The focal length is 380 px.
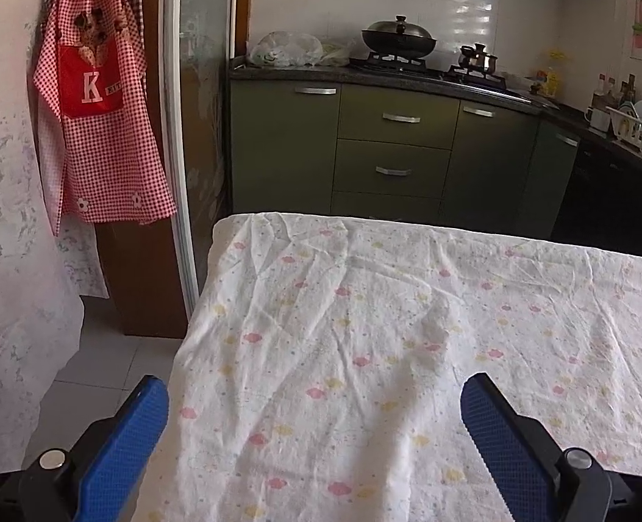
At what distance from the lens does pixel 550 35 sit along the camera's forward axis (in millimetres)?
1553

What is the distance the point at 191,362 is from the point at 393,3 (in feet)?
6.252

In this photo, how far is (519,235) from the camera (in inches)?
61.51

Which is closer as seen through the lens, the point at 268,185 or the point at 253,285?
the point at 253,285

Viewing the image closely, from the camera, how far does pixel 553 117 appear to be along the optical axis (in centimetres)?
123.6

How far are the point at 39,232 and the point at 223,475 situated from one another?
2.596 feet

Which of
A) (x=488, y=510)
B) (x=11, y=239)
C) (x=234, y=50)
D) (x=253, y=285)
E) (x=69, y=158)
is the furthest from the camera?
(x=234, y=50)

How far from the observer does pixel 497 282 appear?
300 mm

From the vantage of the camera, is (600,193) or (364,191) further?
(364,191)

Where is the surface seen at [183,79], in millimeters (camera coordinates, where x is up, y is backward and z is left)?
(443, -789, 328)

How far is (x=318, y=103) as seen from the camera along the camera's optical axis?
4.244 feet

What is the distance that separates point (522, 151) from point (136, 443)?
1.685 meters

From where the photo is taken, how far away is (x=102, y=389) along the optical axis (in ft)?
3.109

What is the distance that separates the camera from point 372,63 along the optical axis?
4.841 feet

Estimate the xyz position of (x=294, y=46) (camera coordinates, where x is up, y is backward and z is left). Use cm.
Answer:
(92.9, -142.9, 10.6)

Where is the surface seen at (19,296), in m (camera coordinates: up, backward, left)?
(-0.064, -0.584, 0.618)

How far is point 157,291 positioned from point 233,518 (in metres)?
0.951

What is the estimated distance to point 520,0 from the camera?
146.2cm

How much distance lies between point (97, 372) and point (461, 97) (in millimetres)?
1617

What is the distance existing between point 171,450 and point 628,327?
385 millimetres

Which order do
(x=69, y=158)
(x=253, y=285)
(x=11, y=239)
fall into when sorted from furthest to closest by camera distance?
(x=69, y=158) > (x=11, y=239) > (x=253, y=285)

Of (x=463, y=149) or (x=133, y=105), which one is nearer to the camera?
(x=133, y=105)

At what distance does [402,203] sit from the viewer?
1.519 metres
